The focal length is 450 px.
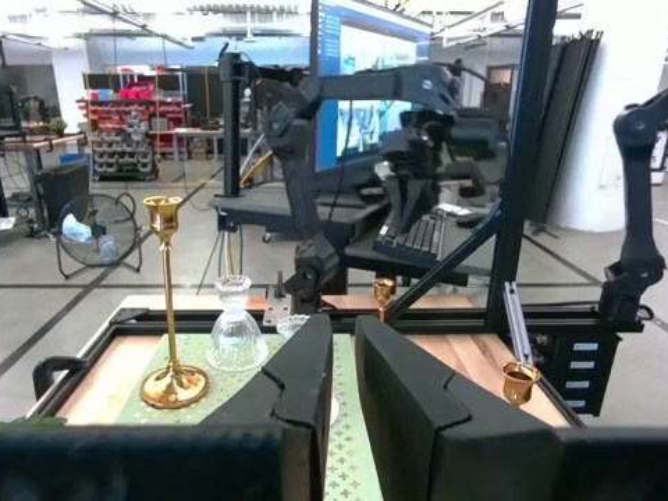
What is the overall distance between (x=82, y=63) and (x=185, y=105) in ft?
3.44

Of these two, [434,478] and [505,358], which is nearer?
[434,478]

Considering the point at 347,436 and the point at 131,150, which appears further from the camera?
the point at 131,150

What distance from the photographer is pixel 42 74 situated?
410.3cm

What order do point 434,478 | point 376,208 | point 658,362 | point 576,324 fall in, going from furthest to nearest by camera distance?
1. point 658,362
2. point 376,208
3. point 576,324
4. point 434,478

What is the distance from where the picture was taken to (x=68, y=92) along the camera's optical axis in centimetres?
403.6

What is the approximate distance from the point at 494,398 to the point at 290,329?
68.3 cm

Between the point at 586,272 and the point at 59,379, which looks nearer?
the point at 59,379

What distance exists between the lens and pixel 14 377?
5.697ft

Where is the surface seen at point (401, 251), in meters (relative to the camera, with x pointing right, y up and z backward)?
(0.134, -0.002, -0.925)

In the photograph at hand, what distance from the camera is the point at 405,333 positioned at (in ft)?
2.62

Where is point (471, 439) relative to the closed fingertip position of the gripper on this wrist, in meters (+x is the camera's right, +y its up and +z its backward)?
(0.013, -0.002, 0.057)

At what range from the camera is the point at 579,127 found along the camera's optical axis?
295.5cm

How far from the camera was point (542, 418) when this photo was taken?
2.013ft

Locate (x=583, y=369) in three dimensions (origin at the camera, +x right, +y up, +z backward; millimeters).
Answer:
(439, -210, -820)

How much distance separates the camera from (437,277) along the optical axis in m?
0.81

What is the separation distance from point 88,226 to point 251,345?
9.060ft

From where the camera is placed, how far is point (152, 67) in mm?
4214

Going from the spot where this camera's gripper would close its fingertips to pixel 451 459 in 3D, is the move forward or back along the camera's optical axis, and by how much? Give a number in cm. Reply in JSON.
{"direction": "back", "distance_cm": 5.4}

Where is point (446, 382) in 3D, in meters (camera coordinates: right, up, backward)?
(0.017, -0.021, -0.072)

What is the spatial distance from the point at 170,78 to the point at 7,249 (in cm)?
218.0

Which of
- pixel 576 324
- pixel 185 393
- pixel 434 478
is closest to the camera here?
pixel 434 478

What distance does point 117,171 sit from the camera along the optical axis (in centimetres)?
402.5

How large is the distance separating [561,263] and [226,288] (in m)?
2.69

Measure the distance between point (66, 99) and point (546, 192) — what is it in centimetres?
415.6

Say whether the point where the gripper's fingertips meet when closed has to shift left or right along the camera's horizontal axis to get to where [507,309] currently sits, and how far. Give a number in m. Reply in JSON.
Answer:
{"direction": "right", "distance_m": 0.278}

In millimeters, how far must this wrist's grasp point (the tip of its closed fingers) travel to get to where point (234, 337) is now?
373
